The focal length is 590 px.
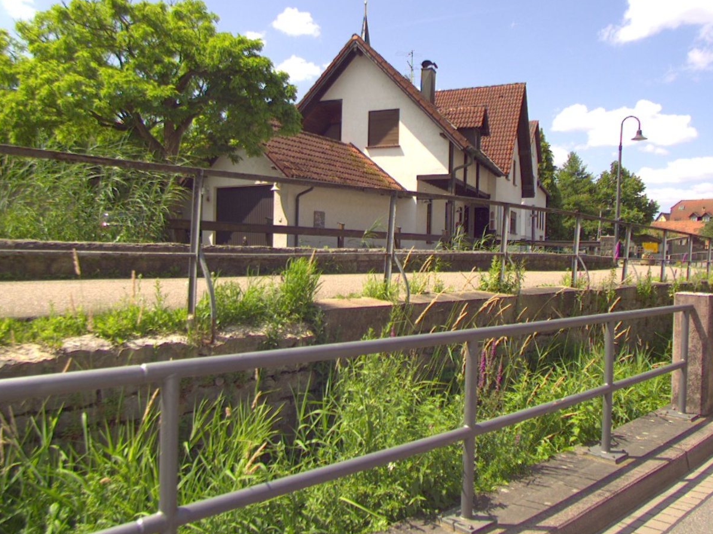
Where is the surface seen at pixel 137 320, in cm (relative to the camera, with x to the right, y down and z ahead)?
(-142, 33, 378)

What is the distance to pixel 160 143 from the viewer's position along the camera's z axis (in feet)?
44.5

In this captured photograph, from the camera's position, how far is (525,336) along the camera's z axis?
22.9ft

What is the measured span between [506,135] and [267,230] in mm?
17535

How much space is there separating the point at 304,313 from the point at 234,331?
71cm

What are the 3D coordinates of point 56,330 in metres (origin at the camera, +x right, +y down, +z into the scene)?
(-1.77, 0.36, 3.44)

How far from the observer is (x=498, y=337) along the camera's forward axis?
6.50 meters

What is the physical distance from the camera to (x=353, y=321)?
4838 mm

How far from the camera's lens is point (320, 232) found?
1543 cm

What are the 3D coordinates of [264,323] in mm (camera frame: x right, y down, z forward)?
(-682, 403, 4372)

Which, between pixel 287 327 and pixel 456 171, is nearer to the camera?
pixel 287 327

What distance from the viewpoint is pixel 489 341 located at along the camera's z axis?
20.8ft

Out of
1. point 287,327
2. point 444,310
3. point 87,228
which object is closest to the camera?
point 287,327

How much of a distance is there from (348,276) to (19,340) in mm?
4692

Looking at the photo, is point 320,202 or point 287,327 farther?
point 320,202

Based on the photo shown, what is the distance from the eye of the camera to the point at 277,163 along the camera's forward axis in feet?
52.5

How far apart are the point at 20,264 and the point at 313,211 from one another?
11.9 m

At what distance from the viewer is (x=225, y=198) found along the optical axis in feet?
59.1

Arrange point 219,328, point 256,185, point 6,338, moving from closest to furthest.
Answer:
1. point 6,338
2. point 219,328
3. point 256,185

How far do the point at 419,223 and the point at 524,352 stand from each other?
47.4ft

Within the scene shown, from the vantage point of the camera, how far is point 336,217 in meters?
18.4

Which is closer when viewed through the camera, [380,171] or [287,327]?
[287,327]

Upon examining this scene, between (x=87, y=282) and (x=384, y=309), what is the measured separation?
2881mm
